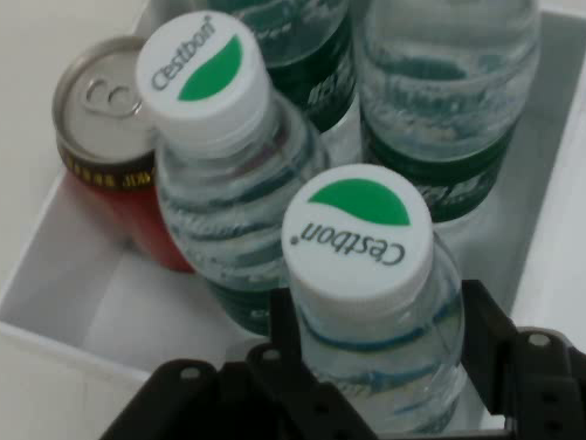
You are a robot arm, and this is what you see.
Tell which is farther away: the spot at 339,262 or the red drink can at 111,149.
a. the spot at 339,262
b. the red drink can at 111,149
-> b
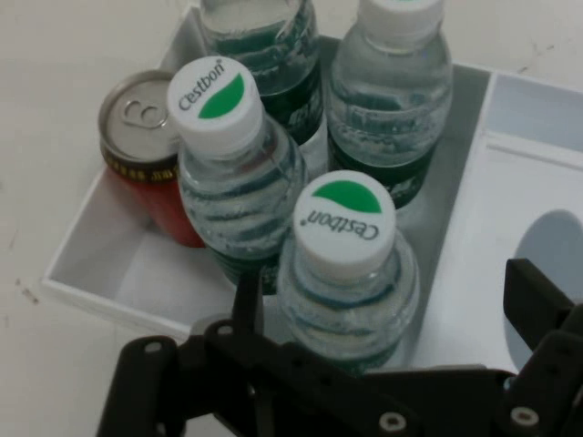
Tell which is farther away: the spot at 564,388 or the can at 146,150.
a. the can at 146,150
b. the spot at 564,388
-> a
